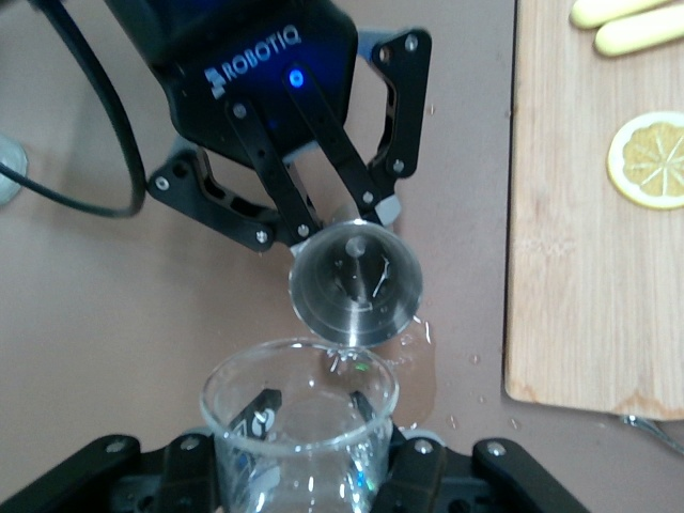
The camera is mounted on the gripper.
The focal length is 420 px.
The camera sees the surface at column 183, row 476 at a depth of 3.9 inches.
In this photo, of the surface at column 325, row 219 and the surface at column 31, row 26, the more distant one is the surface at column 31, row 26.
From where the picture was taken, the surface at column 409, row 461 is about 4.0 inches away.
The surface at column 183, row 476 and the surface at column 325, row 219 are 9.1 inches apart.
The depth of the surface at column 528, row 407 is 10.0 inches.
